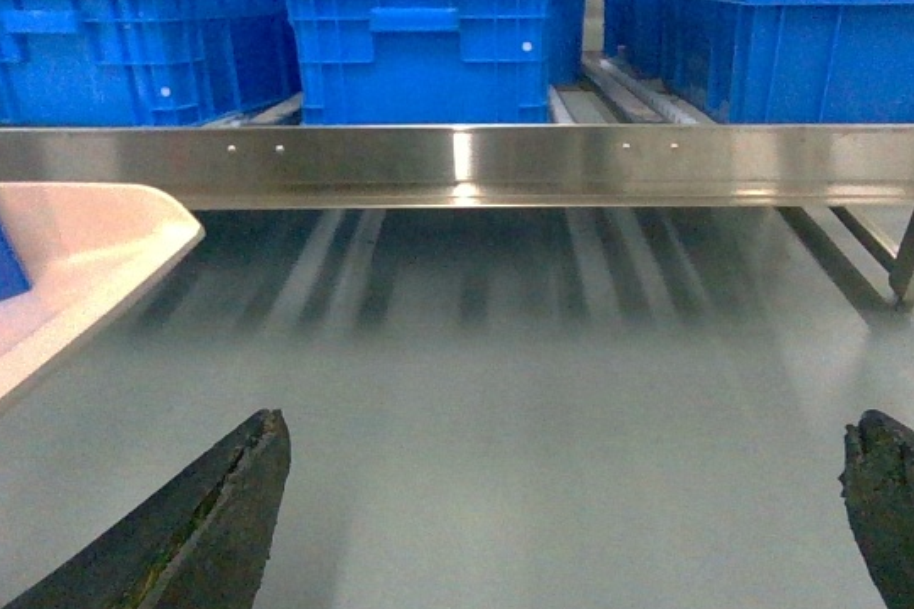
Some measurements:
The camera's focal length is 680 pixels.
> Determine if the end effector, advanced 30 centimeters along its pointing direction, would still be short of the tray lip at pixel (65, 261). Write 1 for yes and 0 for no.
0
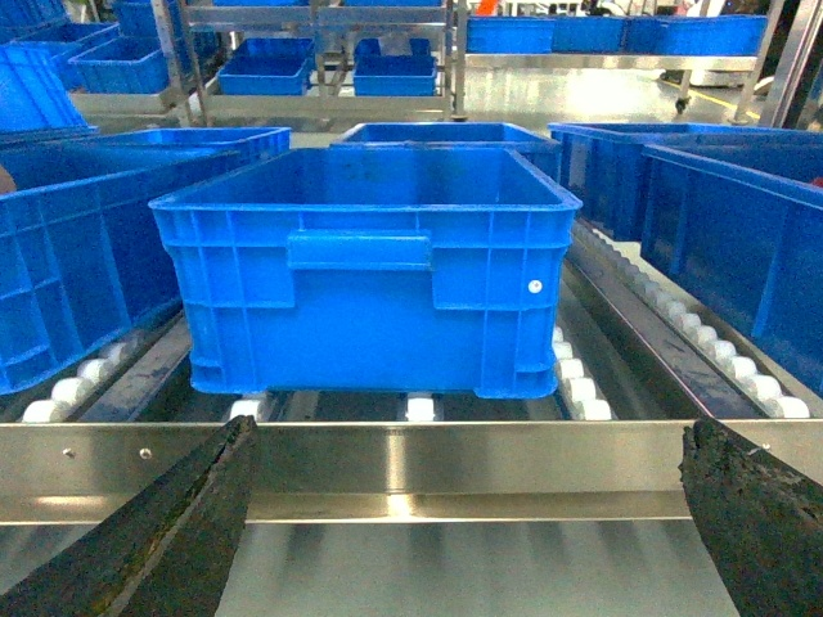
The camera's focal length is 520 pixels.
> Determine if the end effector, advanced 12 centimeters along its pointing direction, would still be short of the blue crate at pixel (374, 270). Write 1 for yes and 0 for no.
1
